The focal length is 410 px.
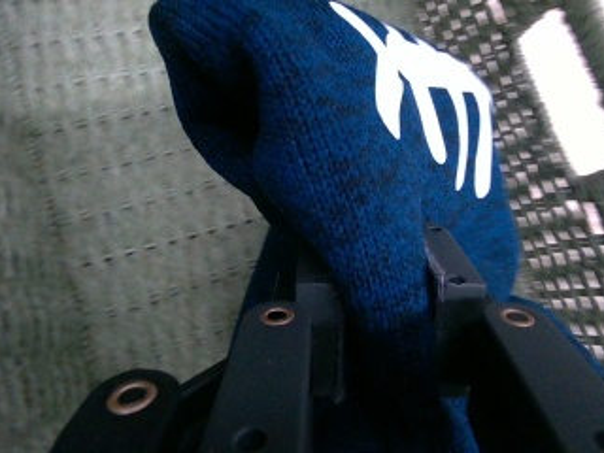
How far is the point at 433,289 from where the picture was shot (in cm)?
7.9

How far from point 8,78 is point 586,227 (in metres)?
0.308

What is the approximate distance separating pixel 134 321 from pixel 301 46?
0.573 ft

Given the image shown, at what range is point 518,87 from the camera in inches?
8.60

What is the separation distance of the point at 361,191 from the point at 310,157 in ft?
0.039

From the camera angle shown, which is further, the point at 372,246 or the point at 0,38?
the point at 0,38

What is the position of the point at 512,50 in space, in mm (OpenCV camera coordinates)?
(117, -98, 216)

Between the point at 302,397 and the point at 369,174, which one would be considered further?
the point at 369,174

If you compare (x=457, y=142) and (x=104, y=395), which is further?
(x=457, y=142)

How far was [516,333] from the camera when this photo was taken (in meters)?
0.066

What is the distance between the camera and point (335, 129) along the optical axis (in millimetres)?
79

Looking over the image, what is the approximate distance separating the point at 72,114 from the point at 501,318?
0.238 meters

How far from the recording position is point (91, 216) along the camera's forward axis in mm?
219

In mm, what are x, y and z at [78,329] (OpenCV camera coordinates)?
(-105, 49, 200)

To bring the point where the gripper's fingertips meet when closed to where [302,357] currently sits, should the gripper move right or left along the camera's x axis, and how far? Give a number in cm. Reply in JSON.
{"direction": "left", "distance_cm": 1.9}

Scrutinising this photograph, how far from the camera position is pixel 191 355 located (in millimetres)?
212

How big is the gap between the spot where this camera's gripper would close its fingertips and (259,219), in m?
0.131

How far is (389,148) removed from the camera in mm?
84

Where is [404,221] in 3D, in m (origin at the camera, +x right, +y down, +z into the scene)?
(0.021, -0.001, 0.081)

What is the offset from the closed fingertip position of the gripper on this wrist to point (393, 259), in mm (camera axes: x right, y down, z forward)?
(-2, 0, -33)

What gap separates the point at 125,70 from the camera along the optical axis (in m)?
0.239

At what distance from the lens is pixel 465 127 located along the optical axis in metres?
0.131

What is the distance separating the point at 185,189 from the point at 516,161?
192 mm

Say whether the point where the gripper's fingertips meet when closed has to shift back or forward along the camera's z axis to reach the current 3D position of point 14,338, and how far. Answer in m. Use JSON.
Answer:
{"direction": "forward", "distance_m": 0.034}

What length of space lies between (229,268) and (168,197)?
51mm

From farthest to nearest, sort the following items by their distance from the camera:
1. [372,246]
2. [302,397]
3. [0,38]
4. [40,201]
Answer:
[0,38]
[40,201]
[372,246]
[302,397]

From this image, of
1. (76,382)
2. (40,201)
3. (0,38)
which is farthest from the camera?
(0,38)
